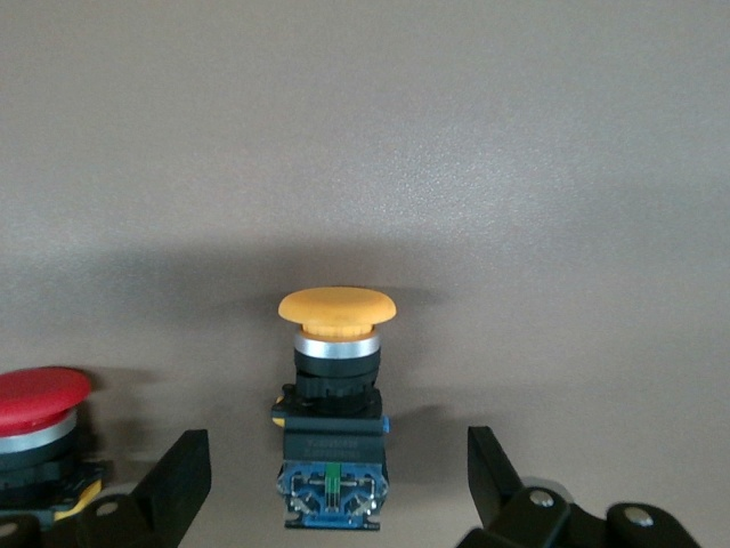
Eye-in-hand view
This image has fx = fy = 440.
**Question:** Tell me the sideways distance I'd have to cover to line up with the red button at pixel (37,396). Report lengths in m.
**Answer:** 0.100 m left

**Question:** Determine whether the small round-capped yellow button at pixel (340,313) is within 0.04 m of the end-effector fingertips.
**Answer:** No

